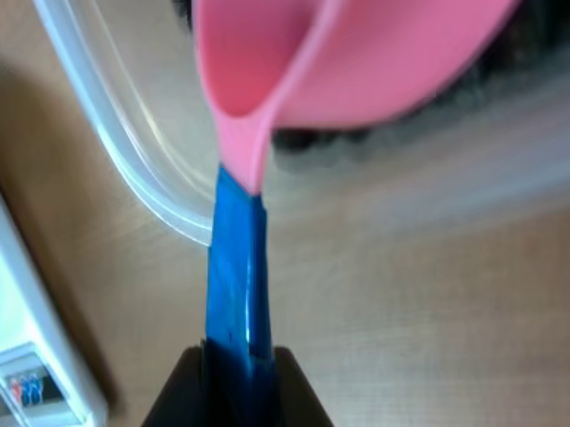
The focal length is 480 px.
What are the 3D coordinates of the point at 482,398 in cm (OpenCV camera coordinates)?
(6.3, 6.0, 16.2)

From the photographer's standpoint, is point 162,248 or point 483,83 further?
point 162,248

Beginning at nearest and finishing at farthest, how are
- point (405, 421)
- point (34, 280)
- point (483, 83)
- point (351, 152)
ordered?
point (483, 83), point (351, 152), point (405, 421), point (34, 280)

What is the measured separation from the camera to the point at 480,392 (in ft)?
0.531

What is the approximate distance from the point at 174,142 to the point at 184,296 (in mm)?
71

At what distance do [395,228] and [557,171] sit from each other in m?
0.048

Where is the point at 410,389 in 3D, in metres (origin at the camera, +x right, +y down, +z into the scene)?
(0.044, 0.062, 0.174)

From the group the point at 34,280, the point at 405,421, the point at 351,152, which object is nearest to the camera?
the point at 351,152

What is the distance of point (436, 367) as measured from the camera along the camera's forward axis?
16.7 cm

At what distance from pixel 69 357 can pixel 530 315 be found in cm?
22.5

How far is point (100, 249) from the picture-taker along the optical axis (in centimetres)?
23.5

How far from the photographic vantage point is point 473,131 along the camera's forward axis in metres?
0.140

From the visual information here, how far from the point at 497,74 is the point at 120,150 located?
0.330 ft

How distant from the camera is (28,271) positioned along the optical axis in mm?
254

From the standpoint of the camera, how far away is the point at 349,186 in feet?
0.533

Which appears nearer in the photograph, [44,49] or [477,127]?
[477,127]

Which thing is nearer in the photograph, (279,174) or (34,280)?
(279,174)

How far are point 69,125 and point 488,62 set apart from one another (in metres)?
0.182

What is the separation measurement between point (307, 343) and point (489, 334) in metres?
0.066

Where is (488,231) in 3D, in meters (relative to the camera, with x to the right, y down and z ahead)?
(0.059, 0.005, 0.146)

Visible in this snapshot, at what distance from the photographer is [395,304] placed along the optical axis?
167 mm

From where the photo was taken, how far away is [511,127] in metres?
0.135

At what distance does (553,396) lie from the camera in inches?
5.96
